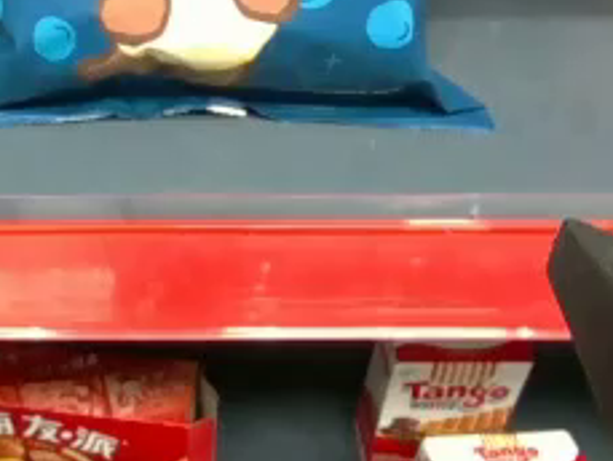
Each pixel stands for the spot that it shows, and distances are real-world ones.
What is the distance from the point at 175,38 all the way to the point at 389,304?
0.12m

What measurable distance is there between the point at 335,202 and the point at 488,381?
1.295ft

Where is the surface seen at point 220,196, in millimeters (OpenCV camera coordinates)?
(-29, -12, 300)

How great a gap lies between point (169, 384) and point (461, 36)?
12.38 inches

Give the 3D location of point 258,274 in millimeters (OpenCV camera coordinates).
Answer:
(-17, 14, 299)

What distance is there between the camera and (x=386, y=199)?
1.006ft

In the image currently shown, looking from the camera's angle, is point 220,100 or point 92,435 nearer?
point 220,100

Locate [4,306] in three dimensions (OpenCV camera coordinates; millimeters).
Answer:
(-102, 25, 287)

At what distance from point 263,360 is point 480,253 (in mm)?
478

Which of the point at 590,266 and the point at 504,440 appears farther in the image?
the point at 504,440

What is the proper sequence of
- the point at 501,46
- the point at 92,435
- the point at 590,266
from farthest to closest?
the point at 92,435, the point at 501,46, the point at 590,266

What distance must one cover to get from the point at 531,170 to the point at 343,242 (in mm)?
72

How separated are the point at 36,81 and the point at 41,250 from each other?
6.2cm

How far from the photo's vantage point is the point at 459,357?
25.44 inches

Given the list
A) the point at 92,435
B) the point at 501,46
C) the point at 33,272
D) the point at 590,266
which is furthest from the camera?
the point at 92,435

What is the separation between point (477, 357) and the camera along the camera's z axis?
25.51 inches

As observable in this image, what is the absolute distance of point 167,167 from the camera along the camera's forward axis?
1.009 feet

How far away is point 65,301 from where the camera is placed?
290mm

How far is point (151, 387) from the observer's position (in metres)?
0.59

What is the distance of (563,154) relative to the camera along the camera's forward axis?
331 mm

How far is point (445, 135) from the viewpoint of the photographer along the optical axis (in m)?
0.34

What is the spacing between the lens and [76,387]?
58.6cm
